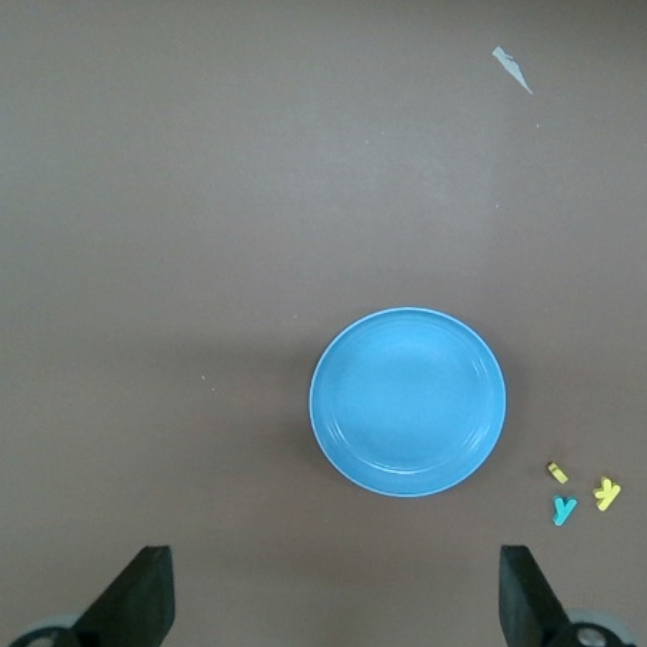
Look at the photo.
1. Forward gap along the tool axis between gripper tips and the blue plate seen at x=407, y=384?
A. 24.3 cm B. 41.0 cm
B
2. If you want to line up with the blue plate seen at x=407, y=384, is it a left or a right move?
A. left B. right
B
